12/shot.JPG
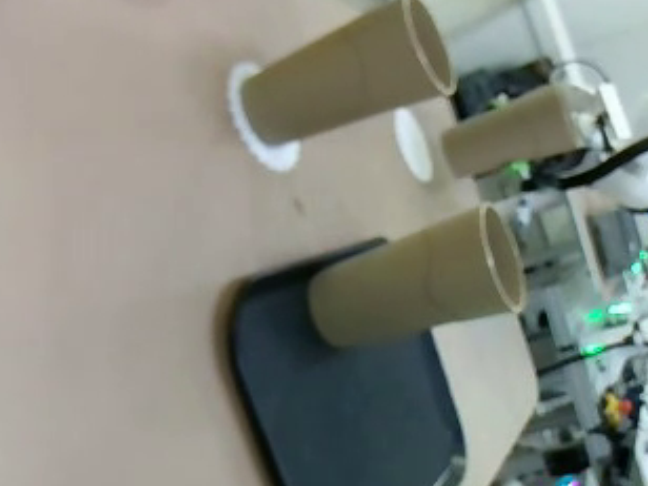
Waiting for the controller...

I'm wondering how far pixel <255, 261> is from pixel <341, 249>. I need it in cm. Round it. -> 13
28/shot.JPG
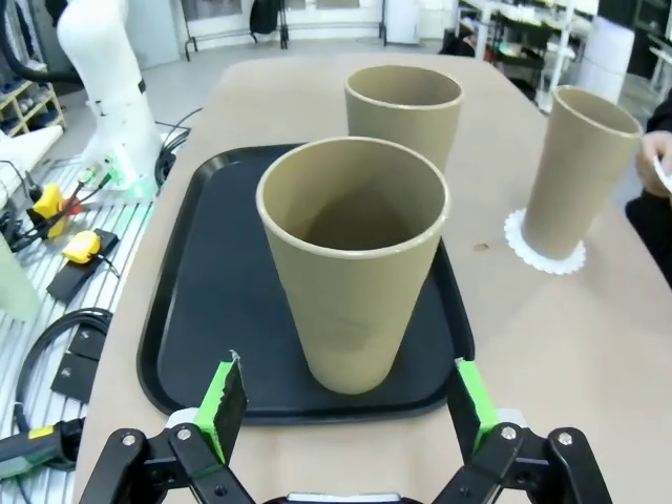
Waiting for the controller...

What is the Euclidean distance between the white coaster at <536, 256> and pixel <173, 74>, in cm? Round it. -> 365
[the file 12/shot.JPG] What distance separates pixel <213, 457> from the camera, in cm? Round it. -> 46
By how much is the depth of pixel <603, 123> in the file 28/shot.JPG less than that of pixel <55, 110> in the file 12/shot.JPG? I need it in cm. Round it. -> 16
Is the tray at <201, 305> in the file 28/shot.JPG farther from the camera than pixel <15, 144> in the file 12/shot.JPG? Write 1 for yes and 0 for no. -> 0
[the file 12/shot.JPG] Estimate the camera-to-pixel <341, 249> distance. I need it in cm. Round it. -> 69
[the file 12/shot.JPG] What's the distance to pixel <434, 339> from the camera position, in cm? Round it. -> 80
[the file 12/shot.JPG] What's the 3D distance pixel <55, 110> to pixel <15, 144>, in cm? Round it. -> 4
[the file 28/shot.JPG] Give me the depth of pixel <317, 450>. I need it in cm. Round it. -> 24
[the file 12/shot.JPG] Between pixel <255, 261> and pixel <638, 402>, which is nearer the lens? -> pixel <255, 261>
